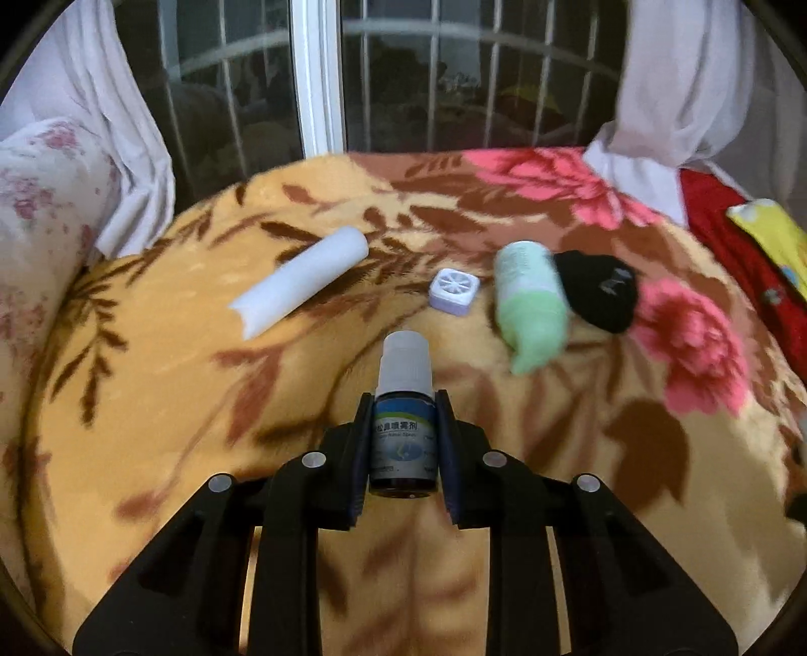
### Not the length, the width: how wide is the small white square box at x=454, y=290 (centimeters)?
Somewhere near 3 centimeters.

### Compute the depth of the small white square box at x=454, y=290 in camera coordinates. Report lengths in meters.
I'd say 0.22 meters.

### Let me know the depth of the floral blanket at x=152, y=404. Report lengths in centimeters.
Maybe 16 centimeters.

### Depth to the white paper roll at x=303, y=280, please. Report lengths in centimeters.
The white paper roll at x=303, y=280 sits about 21 centimeters away.

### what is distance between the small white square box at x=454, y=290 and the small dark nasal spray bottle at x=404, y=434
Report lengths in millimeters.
My estimate is 138 millimeters.

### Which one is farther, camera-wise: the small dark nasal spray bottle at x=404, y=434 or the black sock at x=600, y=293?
The black sock is deeper.

